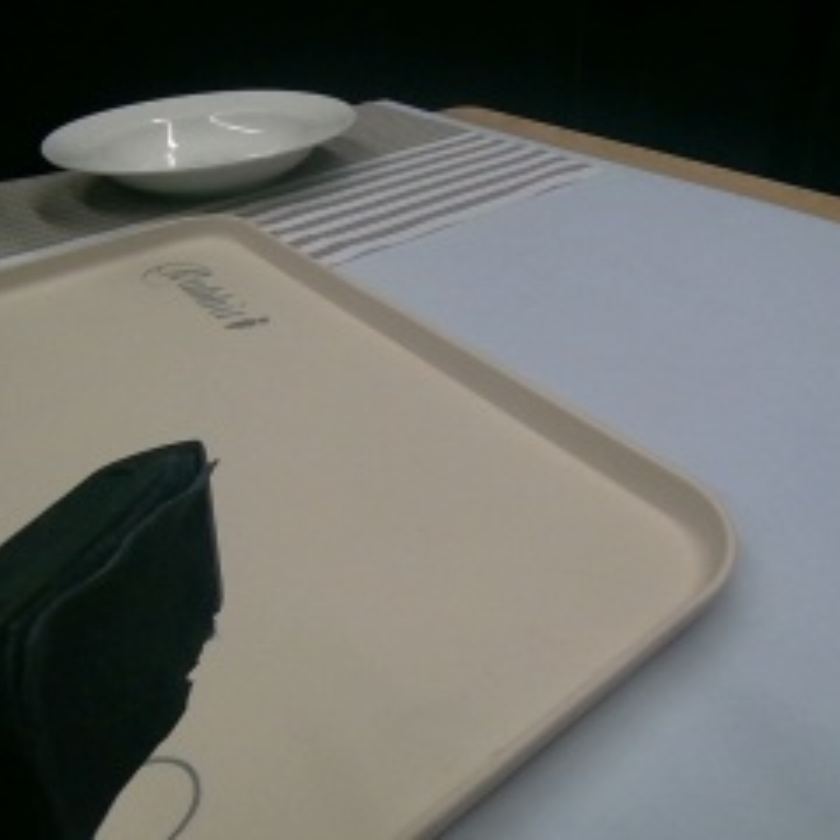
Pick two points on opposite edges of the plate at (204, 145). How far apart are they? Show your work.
Real size ≈ 19.6 cm
Opposite edges: (51, 163), (347, 126)
Size in the image = √((347 − 51)² + (163 − 126)²) = 298 px
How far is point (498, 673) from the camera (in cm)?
20.2
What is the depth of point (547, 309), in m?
0.373
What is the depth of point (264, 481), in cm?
26.7
